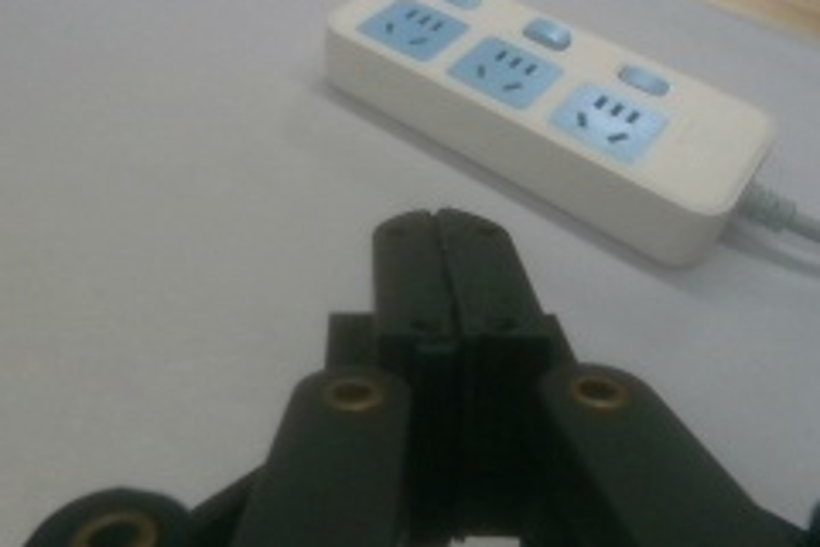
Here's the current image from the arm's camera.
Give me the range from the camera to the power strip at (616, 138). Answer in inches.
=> 10.1 inches
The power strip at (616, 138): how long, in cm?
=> 16.4 centimetres
